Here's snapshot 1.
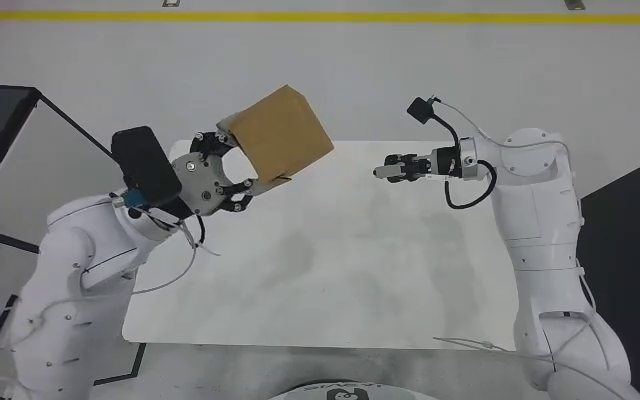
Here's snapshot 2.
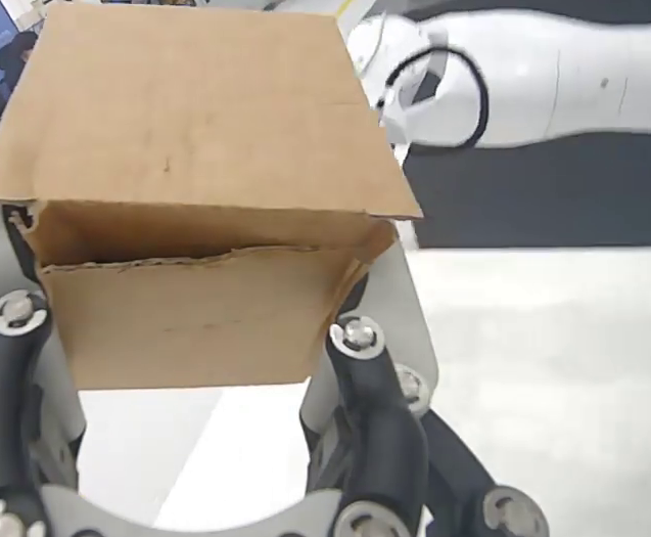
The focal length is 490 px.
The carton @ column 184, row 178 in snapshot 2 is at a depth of 92 mm.
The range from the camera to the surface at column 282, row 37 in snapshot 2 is 129 mm.
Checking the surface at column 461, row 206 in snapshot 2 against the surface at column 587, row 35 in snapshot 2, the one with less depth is the surface at column 587, row 35 in snapshot 2.
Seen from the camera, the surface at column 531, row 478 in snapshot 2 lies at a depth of 568 mm.
